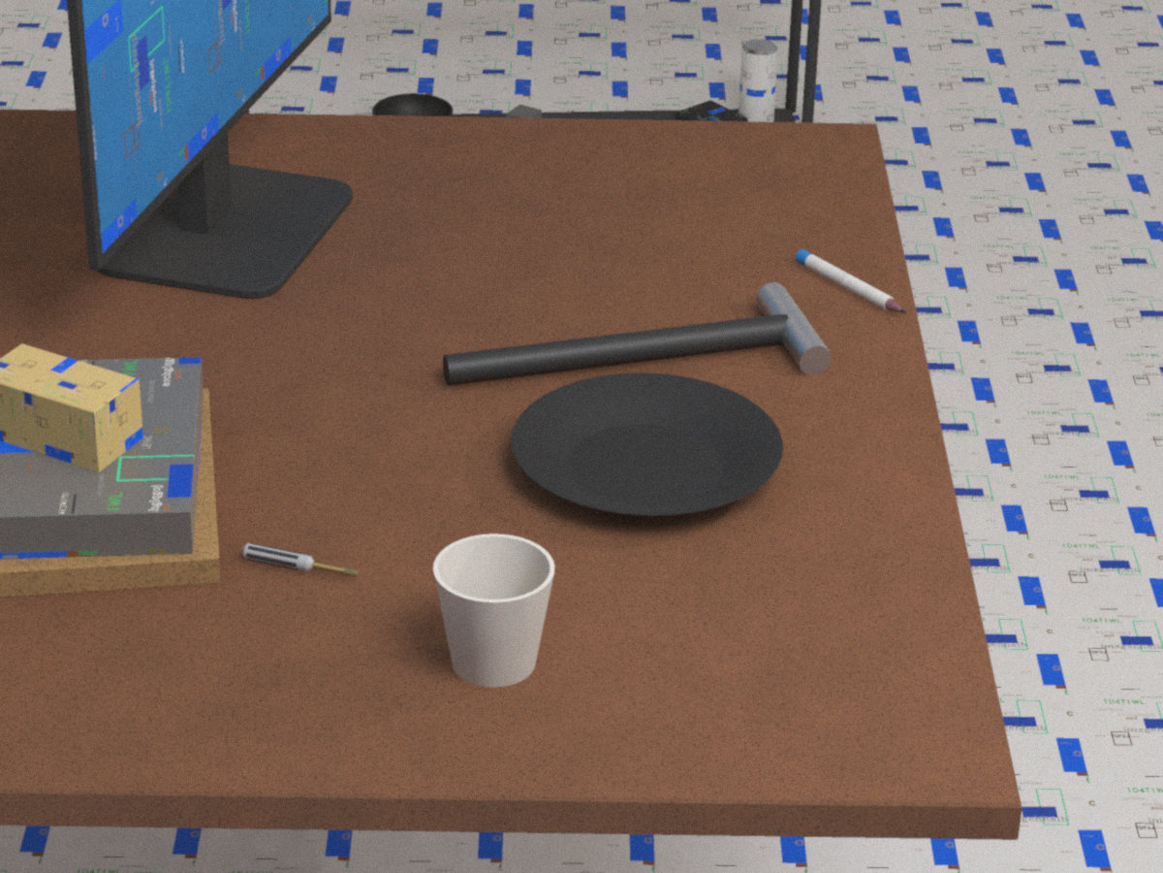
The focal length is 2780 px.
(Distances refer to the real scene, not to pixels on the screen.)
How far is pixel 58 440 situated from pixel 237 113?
506 millimetres

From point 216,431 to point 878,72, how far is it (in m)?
2.425

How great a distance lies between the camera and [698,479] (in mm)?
2094

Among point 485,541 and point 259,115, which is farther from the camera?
point 259,115

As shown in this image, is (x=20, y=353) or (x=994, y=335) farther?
(x=994, y=335)

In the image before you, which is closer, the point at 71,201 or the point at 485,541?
the point at 485,541

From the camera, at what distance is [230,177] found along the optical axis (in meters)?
2.436

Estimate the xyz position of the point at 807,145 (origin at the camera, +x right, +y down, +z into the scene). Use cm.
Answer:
(21.2, -27.1, 260.3)

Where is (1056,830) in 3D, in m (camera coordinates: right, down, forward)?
(0.478, 0.396, 2.798)

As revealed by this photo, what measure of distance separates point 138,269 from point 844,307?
0.596 m

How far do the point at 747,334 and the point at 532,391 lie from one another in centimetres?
18.6

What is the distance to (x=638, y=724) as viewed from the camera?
184.2 cm

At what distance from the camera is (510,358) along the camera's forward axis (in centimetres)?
220.8

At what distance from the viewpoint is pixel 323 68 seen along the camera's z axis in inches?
171.49

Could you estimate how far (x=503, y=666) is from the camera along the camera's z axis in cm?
186.2

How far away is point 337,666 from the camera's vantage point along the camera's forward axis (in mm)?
1890

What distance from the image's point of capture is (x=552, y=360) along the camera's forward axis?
2.216 m
